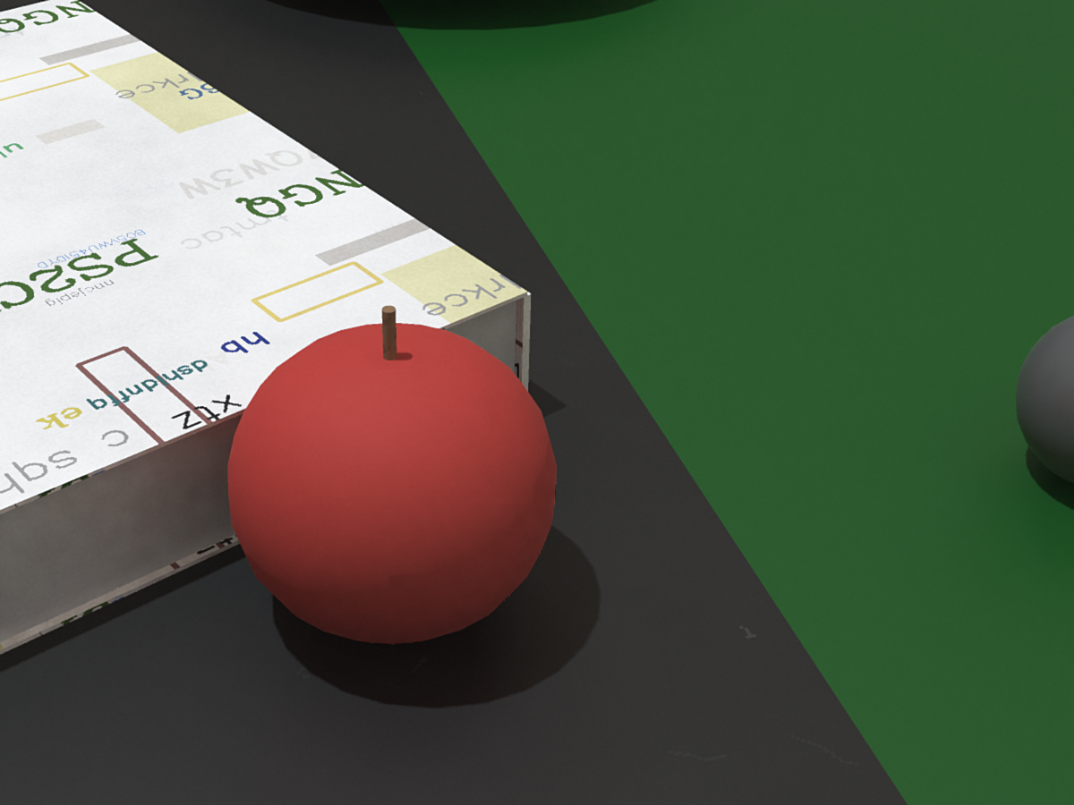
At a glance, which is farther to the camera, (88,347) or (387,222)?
(387,222)

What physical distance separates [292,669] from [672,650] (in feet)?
0.24

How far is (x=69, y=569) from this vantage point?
1.064 feet

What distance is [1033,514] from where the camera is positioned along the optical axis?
14.35 inches

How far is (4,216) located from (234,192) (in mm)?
53

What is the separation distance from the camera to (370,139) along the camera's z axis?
502 mm

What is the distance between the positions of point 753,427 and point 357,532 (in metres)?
0.13

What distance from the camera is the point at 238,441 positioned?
0.31 m

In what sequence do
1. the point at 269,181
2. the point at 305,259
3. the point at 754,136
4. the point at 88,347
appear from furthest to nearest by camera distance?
the point at 754,136 → the point at 269,181 → the point at 305,259 → the point at 88,347

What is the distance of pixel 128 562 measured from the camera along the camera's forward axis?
0.33 meters

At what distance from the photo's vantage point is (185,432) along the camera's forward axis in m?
0.33

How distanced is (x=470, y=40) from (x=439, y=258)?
203mm

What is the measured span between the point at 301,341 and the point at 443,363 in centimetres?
5.8

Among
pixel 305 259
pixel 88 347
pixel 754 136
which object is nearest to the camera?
pixel 88 347

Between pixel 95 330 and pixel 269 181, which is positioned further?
pixel 269 181

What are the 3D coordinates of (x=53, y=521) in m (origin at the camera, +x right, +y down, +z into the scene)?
(-0.091, 0.022, 0.316)

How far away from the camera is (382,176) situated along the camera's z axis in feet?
1.58

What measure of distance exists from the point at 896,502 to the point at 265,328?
14.1cm

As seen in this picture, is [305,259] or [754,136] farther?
[754,136]

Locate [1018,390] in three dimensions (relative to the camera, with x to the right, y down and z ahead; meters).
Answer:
(0.105, -0.003, 0.366)

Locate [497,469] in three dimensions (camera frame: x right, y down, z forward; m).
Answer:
(-0.007, 0.012, 0.298)

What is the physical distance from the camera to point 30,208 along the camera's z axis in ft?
1.30

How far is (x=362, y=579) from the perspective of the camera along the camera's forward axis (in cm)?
29.4
